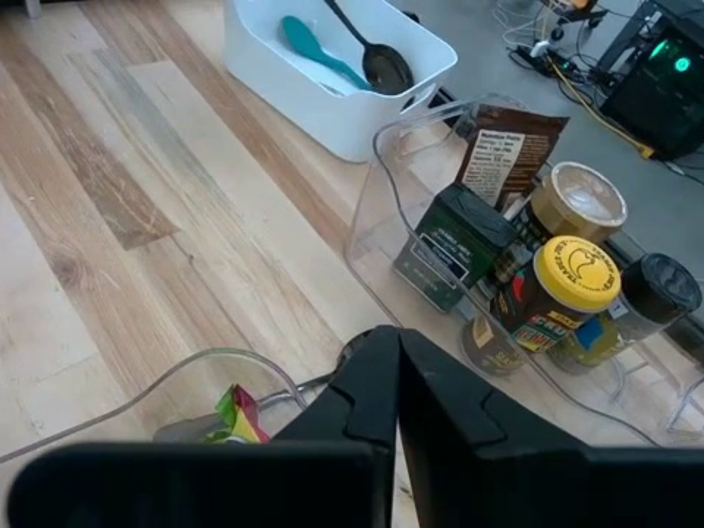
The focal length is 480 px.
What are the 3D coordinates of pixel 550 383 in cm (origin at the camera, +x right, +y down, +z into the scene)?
(15.2, 9.1, 36.1)

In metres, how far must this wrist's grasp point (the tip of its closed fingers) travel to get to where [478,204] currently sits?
0.238

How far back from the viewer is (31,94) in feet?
1.252

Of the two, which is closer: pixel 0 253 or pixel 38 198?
pixel 0 253

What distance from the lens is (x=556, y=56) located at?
267.0cm

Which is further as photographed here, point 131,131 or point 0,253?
point 131,131

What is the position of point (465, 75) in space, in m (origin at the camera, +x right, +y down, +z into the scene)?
(0.558, -0.923, 2.335)

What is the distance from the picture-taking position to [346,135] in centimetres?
41.2

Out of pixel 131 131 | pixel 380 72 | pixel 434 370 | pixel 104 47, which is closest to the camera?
pixel 434 370

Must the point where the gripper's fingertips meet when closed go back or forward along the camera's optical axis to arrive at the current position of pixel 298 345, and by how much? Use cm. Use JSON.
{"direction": "forward", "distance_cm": 21.2}

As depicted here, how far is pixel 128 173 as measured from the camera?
0.363 meters

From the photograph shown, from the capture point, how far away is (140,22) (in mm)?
475

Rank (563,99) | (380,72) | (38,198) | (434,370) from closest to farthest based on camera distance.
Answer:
(434,370), (38,198), (380,72), (563,99)

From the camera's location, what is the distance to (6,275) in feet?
0.954

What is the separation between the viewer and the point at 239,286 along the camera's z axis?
33.5 centimetres

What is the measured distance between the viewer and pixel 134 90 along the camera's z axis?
41.8 centimetres

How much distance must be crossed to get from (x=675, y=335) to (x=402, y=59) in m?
0.367

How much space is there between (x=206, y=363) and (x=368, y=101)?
0.233 meters

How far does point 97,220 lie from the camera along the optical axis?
0.332 metres

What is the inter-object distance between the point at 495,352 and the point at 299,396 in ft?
0.452

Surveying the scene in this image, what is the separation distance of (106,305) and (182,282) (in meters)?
0.048

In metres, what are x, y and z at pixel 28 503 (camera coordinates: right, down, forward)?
(-0.024, 0.018, 0.035)

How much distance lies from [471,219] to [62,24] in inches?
16.41

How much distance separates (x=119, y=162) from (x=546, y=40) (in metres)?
2.903

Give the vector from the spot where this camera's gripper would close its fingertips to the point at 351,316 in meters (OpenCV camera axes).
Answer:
(-0.011, 0.018, 0.238)

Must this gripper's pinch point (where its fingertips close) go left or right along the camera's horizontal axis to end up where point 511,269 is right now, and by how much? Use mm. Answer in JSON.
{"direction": "right", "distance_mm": 106}

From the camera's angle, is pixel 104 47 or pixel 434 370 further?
pixel 104 47
